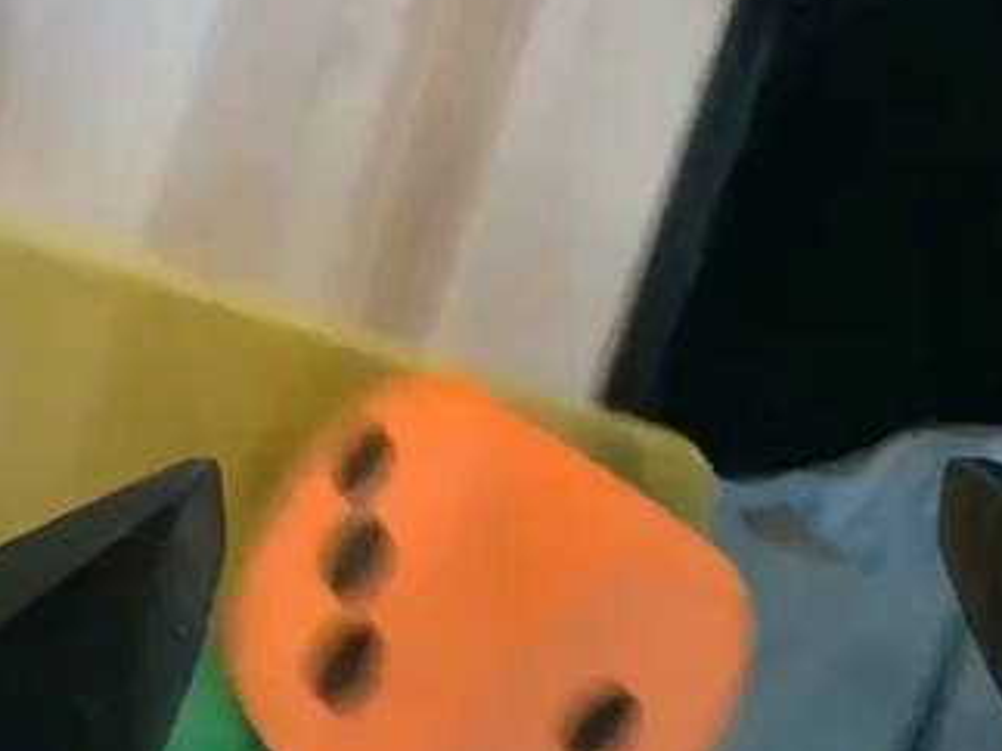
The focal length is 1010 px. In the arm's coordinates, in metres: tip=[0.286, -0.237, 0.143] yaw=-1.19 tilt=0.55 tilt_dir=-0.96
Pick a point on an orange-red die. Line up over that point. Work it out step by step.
Orange-red die: pixel (491, 622)
Spot straight below the gripper: (209, 274)
Gap right in the image ≈ 0.022 m
Gap up in the image ≈ -0.052 m
Image right, in the arm's axes = (cos(yaw), sin(yaw)) = (cos(-1.19), sin(-1.19)) = (0.372, -0.928)
Image up, in the arm's axes = (-sin(yaw), cos(yaw)) = (0.928, 0.372)
Move = gap right · image right + gap up · image up = 0.022 · (0.372, -0.928) + (-0.052) · (0.928, 0.372) = (-0.040, -0.040) m
New position = tip + move = (0.286, -0.237) + (-0.040, -0.040) = (0.246, -0.277) m
Distance to move = √((-0.040)² + (-0.040)²) = 0.057 m
Lined up before the move (within 0.02 m)? 0.057 ≥ 0.02, so no
